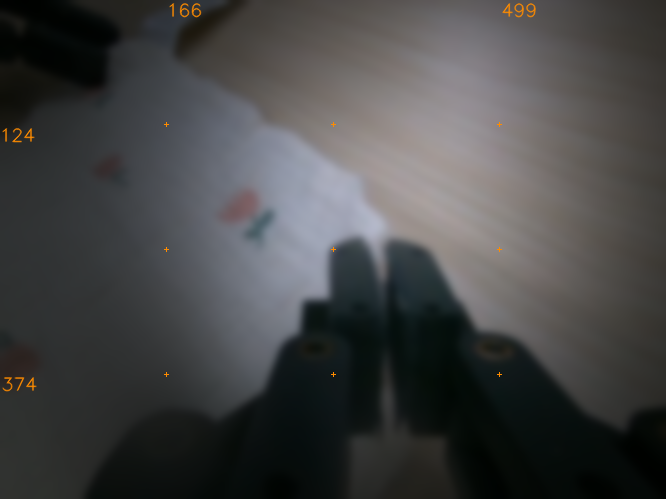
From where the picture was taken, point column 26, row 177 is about 226mm away.
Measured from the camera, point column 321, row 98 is 207mm away.
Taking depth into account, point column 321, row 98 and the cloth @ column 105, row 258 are 116mm apart.
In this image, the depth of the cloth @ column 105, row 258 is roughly 181mm.
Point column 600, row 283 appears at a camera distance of 128mm.
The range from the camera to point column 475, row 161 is 164mm.
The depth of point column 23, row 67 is 307mm.
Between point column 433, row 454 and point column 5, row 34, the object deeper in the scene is point column 5, row 34.
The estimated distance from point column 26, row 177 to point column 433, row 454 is 231mm.
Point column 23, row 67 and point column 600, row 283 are 364mm apart.
